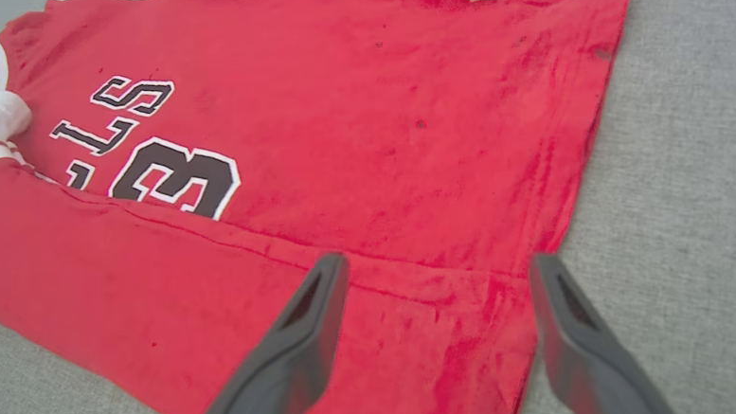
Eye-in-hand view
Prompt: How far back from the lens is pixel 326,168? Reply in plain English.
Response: Pixel 326,168 is at a depth of 0.218 metres.

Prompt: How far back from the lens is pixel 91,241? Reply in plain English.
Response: Pixel 91,241 is at a depth of 0.238 metres.

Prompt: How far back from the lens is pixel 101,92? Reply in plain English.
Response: Pixel 101,92 is at a depth of 0.315 metres.

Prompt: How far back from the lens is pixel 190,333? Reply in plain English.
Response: Pixel 190,333 is at a depth of 0.197 metres.

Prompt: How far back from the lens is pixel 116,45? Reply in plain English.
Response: Pixel 116,45 is at a depth of 0.344 metres.

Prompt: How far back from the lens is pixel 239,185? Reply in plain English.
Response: Pixel 239,185 is at a depth of 0.228 metres.

